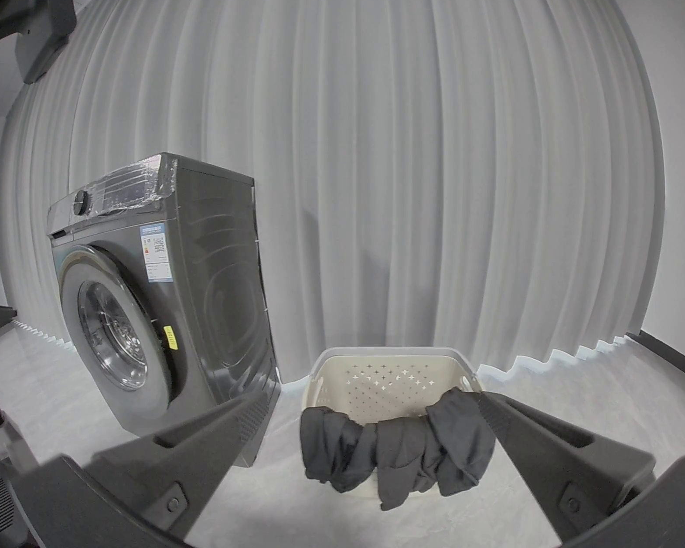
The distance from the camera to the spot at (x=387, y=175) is 27 inches.
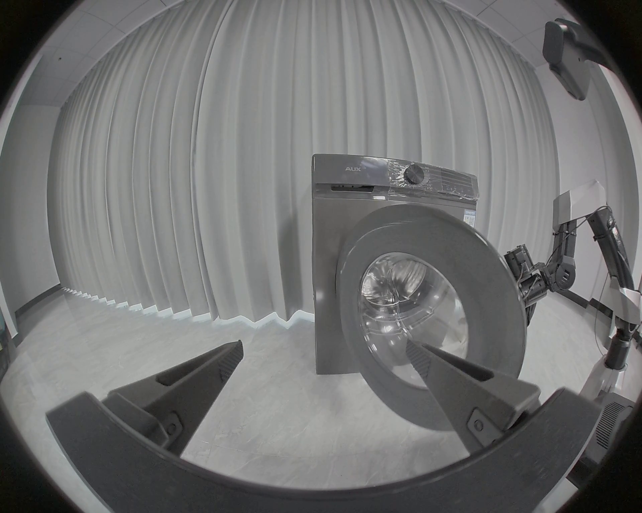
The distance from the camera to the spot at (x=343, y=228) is 20 inches.
